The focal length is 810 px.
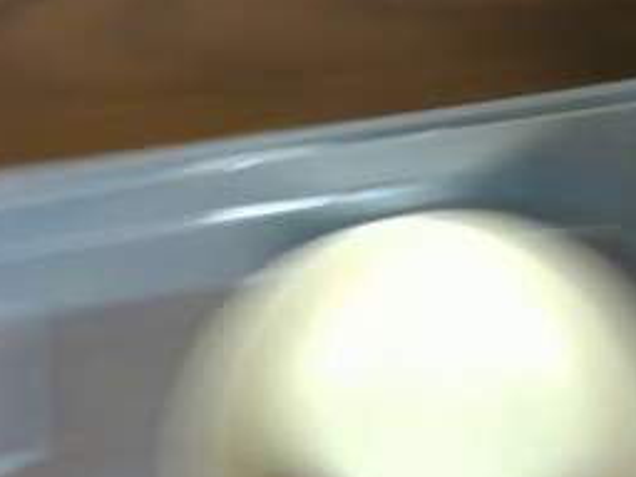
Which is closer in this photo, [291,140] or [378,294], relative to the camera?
[378,294]

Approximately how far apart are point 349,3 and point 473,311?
17.2cm

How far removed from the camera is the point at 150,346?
37.5 cm

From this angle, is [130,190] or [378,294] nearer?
[378,294]

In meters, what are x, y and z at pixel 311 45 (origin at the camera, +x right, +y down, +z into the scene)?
(-0.001, -0.090, 0.389)

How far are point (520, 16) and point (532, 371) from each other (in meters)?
0.174

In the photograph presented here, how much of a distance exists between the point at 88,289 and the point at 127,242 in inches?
1.08

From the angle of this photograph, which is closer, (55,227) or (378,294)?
(378,294)

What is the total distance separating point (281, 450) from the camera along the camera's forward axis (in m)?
0.312

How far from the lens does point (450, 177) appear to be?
1.194ft

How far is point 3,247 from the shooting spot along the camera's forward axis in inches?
15.66

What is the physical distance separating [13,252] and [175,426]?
0.365 ft

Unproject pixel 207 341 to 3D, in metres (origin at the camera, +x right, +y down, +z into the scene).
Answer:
(-0.047, 0.046, 0.370)

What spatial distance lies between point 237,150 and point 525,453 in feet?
0.622

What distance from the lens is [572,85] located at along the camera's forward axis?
363 mm

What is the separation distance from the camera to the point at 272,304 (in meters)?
0.308

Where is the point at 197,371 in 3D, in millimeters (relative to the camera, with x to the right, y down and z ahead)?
(-51, 59, 368)

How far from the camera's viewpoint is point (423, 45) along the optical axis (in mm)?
379

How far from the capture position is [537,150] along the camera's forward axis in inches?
14.15

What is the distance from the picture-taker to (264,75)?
391 mm

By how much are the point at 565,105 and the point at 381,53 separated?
0.089 meters
